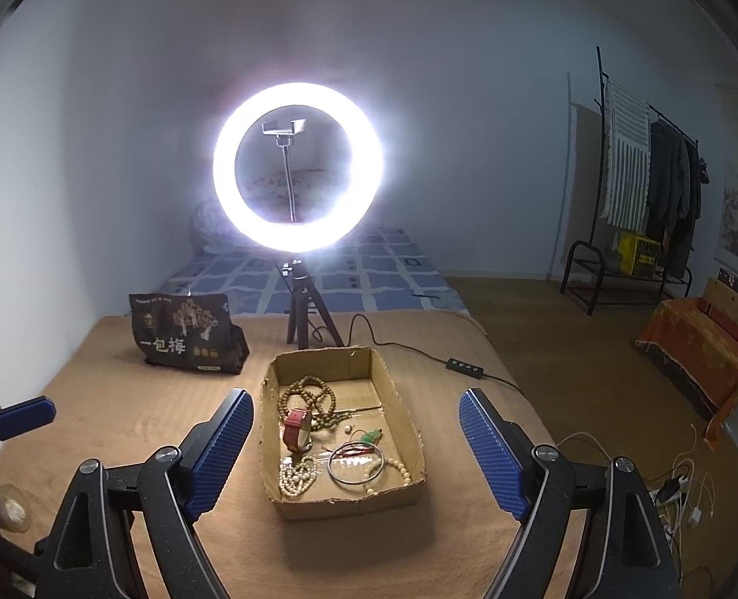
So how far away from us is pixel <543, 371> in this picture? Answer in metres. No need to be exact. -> 1.05
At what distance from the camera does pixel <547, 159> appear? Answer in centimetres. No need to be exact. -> 160
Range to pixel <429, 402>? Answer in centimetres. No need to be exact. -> 46
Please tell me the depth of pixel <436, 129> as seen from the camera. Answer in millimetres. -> 1512
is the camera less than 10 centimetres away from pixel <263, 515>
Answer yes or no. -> No
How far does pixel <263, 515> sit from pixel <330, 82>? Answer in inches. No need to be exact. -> 71
